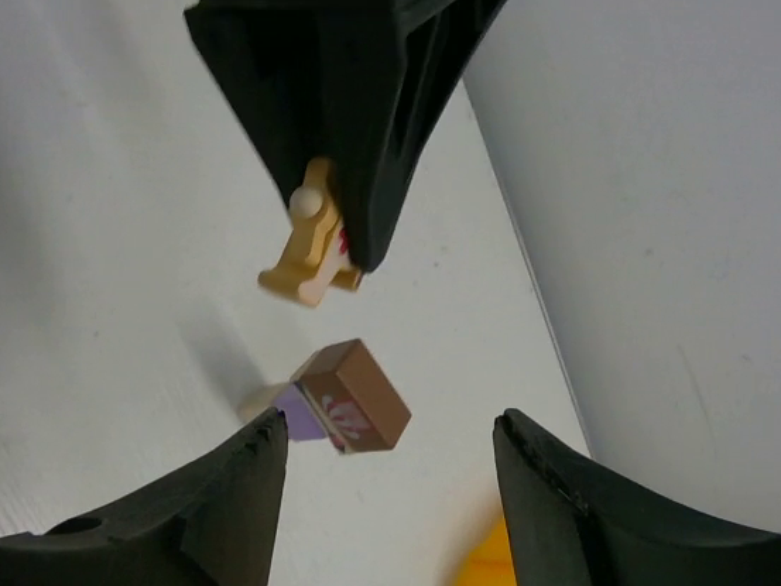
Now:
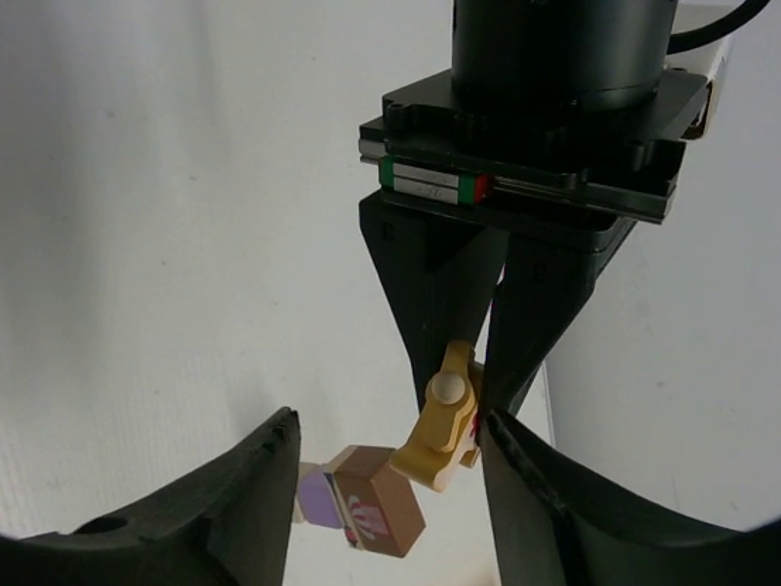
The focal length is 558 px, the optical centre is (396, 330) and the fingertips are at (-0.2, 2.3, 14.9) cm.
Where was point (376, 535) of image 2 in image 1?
[359, 433]
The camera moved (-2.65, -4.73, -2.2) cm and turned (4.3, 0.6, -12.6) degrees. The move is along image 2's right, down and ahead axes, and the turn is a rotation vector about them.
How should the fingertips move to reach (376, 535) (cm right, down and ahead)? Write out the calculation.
Same point in image 1: (359, 433)
Lens distortion: small
With the camera's turn undone = (359, 433) rotated by (-4.3, -0.6, 12.6) degrees = (326, 465)
Shift in y = 465 - 535 = -70 px
Pixels from centre = 465 - 330 = 135 px
Depth = (focal length * move down - pixels from centre * move ahead) / shift = (558 * (-4.73) - 135 * (-2.2)) / (-70) = (-2639.34 - (-297)) / (-70) = -2342.34 / (-70) = 33.5 cm
Right of the camera = (x - centre x) * depth / focal length = (376 - 396) * 33.5 / 558 = -1.2 cm
Down from the camera = (y - centre y) * depth / focal length = (535 - 330) * 33.5 / 558 = 12.3 cm
Offset = (right, down, depth) - fingertips = (-1.2, 12.3, 33.5) - (-0.2, 2.3, 14.9) = (-1.0, 10.0, 18.6) cm
Between the fingers? no
